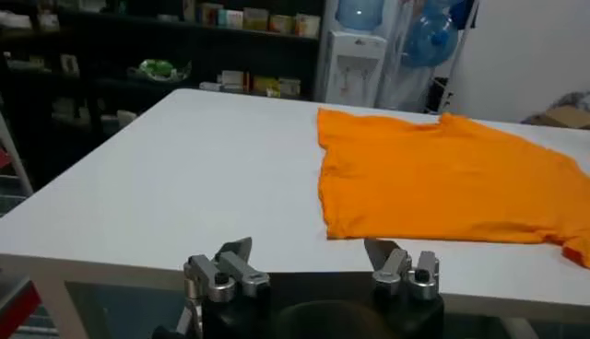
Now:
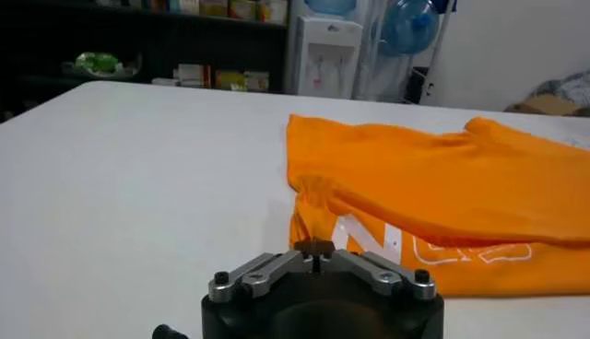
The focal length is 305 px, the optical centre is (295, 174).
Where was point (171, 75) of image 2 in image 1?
[216, 80]
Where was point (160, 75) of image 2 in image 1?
[206, 79]
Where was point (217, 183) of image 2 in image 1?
[272, 157]
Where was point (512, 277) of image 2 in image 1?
[442, 212]
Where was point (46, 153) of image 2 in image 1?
[168, 135]
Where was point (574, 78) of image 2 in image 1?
out of view
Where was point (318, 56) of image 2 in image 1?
[345, 67]
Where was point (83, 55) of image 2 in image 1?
[145, 62]
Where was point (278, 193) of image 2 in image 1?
[310, 164]
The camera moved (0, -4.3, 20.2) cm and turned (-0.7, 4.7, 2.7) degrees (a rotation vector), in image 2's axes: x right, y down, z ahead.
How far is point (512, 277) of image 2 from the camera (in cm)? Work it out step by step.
Same point in image 1: (442, 212)
Lens distortion: small
Without the rotation = (442, 212) rotated by (0.7, -4.7, -2.7) degrees = (414, 201)
Parallax in x = 414 - 512 = -98 px
Pixels from centre = 414 - 295 = 119 px
Depth = (focal length * move right - pixels from centre * move ahead) / parallax = (305 * 0 - 119 * 20.2) / (-98) = (0 - 2403.8) / (-98) = -2403.8 / (-98) = 24.5 cm
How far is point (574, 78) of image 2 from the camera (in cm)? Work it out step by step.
Same point in image 1: out of view, so can't triangulate
Estimated depth ≈ 198.6 cm
